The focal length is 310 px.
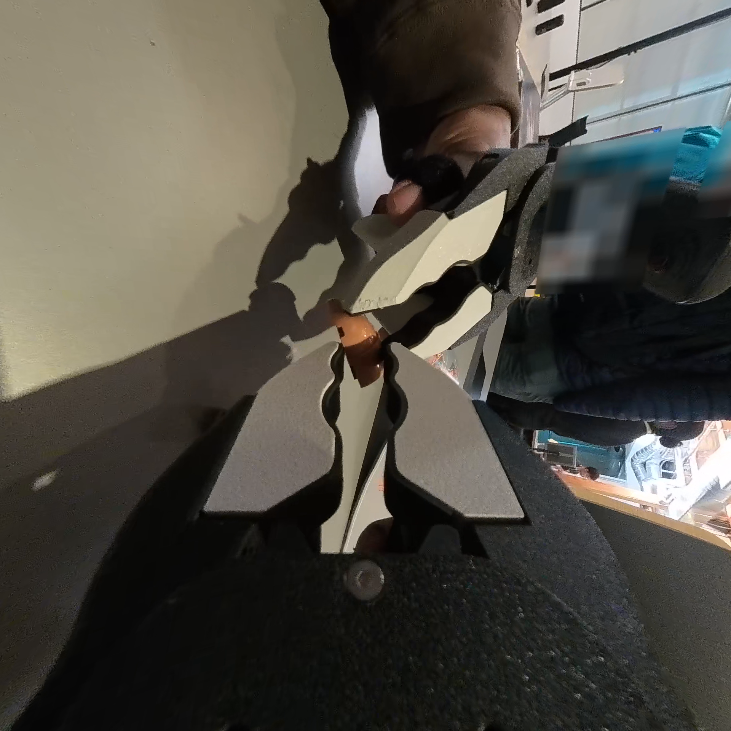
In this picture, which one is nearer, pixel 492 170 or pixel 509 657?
pixel 509 657

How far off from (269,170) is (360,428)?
0.652ft

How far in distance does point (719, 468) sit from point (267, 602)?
17.774ft

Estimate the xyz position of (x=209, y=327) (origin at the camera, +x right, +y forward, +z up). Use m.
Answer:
(-0.075, 0.148, 0.018)

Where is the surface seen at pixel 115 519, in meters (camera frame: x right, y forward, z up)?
(-0.100, 0.122, -0.061)

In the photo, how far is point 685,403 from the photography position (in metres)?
0.801

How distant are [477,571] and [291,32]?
0.262 m

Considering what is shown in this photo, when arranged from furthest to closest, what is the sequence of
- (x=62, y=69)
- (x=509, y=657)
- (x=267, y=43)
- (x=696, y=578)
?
1. (x=696, y=578)
2. (x=267, y=43)
3. (x=62, y=69)
4. (x=509, y=657)

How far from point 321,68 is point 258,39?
0.169 feet

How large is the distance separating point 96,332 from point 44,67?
0.273 ft

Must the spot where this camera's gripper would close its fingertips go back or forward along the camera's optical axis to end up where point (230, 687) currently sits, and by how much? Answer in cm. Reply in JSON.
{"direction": "back", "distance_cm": 10.5}

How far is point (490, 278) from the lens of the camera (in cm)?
18.5

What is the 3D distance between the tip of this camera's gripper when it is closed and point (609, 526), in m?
0.520

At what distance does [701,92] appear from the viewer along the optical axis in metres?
4.166

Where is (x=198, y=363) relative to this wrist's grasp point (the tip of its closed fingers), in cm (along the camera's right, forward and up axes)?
(-7.9, 0.0, -0.7)

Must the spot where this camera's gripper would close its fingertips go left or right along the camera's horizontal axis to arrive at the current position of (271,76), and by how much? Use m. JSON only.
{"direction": "left", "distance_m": 0.050}

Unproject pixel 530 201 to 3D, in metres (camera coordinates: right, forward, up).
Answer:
(0.083, 0.154, 0.083)

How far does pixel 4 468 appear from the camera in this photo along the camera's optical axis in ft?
0.316

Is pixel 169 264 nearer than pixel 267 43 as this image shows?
Yes

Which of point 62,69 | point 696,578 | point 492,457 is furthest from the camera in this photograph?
point 696,578

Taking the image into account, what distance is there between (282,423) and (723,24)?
6.802 metres

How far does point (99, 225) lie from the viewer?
0.364 feet

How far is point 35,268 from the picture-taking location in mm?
98

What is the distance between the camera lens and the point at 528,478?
0.236ft

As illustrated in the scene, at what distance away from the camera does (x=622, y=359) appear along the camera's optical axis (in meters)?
0.891

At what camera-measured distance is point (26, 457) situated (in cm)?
10.0

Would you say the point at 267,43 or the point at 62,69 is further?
the point at 267,43
